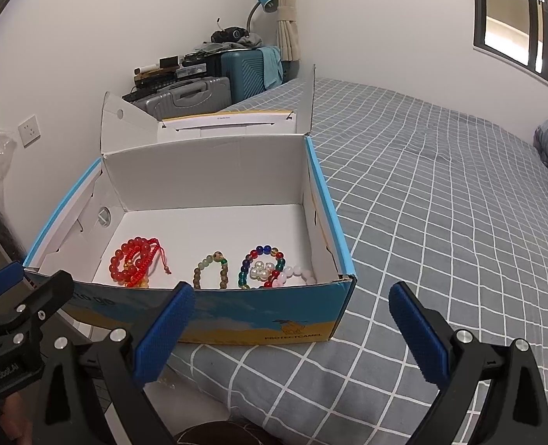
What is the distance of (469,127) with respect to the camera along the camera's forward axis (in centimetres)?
73.8

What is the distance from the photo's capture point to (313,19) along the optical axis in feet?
3.148

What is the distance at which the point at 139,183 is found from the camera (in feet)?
1.145

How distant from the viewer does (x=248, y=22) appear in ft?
3.453

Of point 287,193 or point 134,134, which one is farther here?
point 134,134

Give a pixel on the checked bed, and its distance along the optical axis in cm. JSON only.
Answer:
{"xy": [444, 199], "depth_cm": 40.3}

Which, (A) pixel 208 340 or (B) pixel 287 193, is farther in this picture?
(B) pixel 287 193

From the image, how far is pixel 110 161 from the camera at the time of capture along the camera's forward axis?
0.316 metres

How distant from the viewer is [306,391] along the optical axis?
17.9 cm

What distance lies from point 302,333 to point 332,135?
60.0 cm

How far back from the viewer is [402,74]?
2.983 ft

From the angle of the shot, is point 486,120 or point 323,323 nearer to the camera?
point 323,323

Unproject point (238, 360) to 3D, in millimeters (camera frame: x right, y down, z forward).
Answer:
(-37, 134, 205)

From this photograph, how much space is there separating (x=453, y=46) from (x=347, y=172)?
40.23 inches

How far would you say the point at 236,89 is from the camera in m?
0.980

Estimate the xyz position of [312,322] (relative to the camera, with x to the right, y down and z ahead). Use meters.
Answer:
(0.030, 0.083, 0.184)

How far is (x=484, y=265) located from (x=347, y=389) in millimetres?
285

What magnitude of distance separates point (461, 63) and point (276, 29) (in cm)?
100.3
